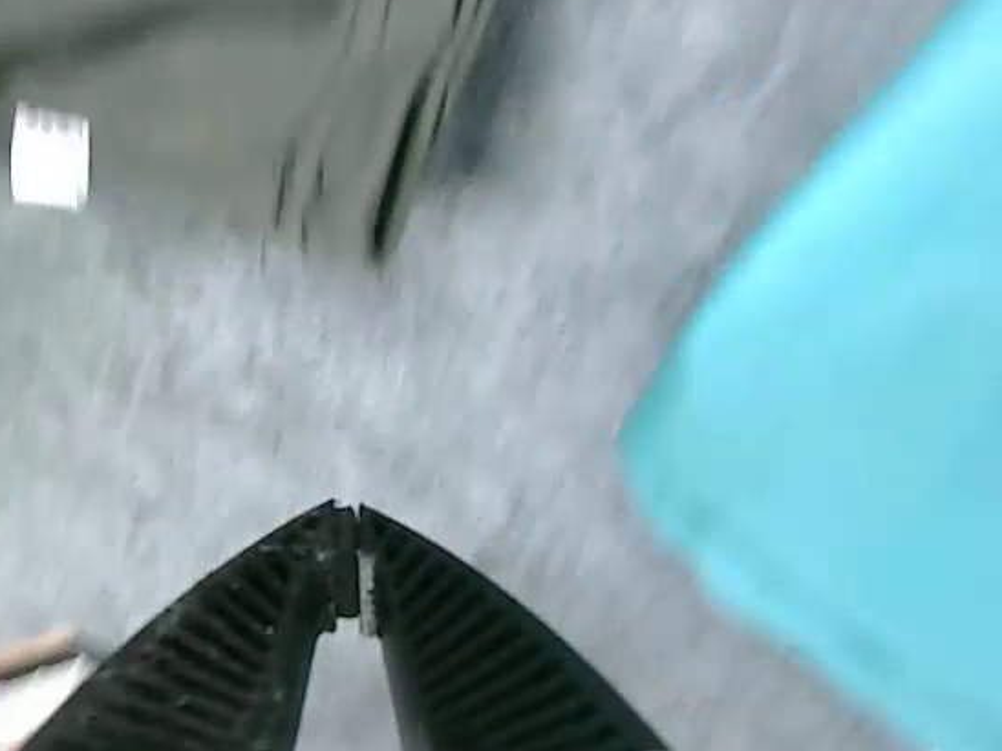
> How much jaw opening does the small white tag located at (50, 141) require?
Just about 0.7 inches.
